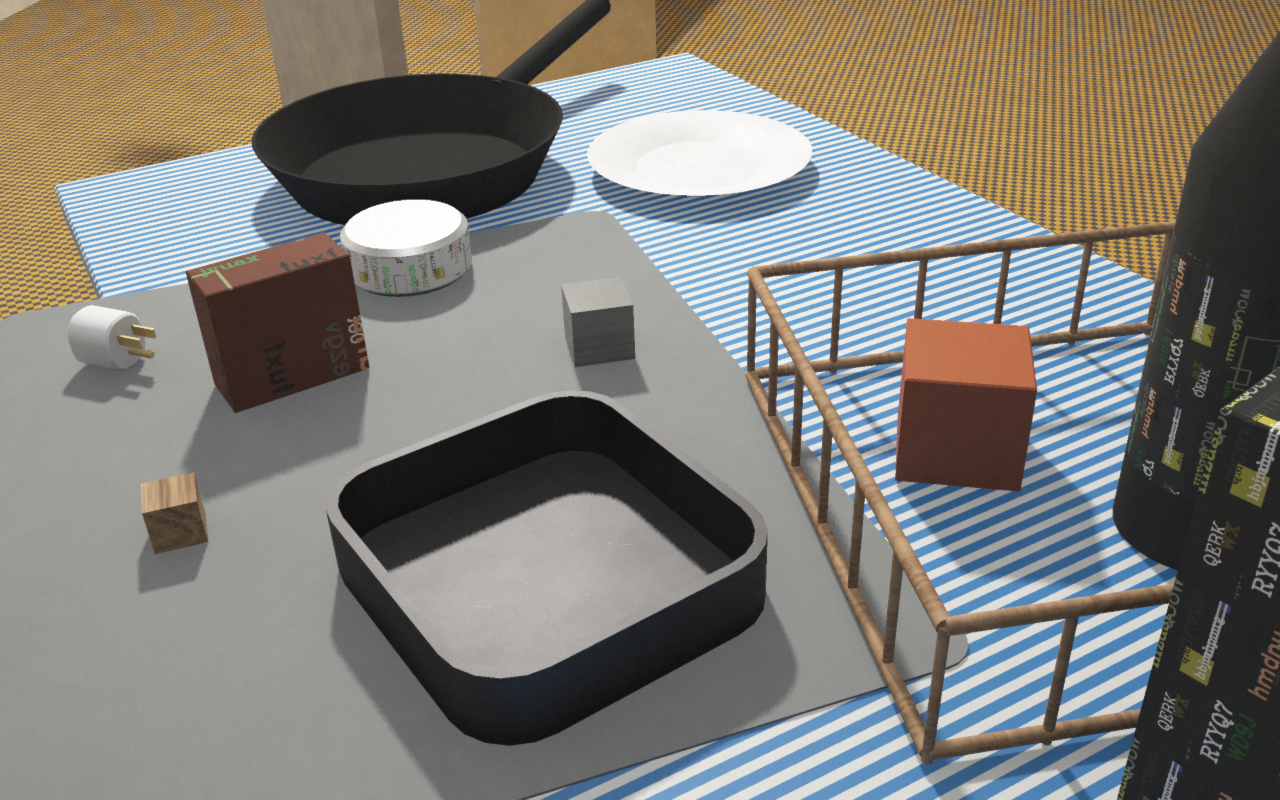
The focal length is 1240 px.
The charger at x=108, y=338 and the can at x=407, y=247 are 188 millimetres apart.
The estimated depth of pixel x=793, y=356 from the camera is 603 millimetres.
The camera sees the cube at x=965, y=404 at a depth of 602 millimetres.
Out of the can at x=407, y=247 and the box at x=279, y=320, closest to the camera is the box.
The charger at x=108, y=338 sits 732 millimetres from the camera.
